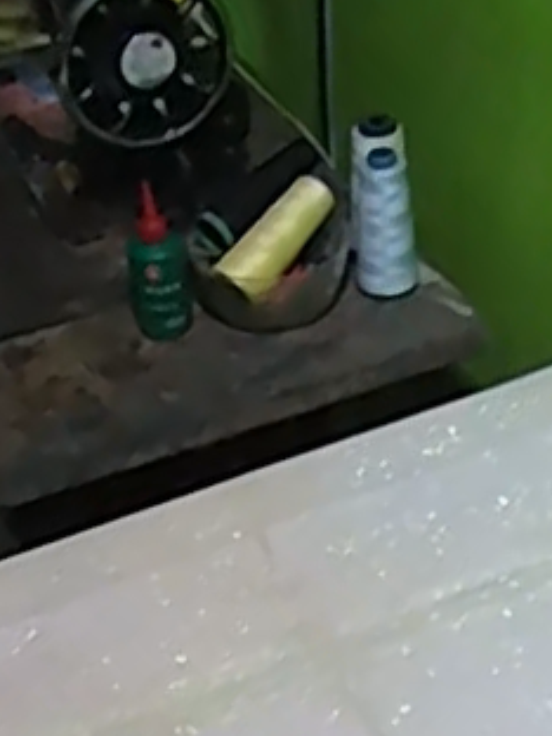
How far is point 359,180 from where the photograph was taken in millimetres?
971

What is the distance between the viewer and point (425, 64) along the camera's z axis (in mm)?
1040

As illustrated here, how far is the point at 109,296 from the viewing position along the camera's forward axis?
1021mm

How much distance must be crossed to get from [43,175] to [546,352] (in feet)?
1.497

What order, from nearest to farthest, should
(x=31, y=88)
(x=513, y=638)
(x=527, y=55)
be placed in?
1. (x=513, y=638)
2. (x=527, y=55)
3. (x=31, y=88)

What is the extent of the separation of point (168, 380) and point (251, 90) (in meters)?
0.256

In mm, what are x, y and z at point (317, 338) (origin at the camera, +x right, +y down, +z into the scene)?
(30, -21, 973)

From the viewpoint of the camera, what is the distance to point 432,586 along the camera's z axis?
77.3cm

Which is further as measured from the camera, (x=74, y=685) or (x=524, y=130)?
(x=524, y=130)

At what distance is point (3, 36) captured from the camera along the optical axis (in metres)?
1.410

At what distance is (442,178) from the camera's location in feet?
3.467

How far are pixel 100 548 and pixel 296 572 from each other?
0.405ft

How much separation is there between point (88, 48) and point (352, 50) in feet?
0.769

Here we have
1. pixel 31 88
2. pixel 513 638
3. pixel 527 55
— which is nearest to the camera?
pixel 513 638

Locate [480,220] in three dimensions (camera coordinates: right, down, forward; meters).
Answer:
(0.154, -0.111, 1.016)

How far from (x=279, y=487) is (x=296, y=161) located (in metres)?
0.275

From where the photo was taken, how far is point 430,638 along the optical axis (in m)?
0.750

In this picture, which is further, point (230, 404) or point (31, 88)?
point (31, 88)

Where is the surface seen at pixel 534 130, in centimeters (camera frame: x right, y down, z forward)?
(18.0, -16.5, 93.9)

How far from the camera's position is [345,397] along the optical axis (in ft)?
3.180

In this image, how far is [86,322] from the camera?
1.004 m

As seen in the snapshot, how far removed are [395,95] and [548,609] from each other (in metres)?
0.486

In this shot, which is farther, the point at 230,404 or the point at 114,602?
the point at 230,404
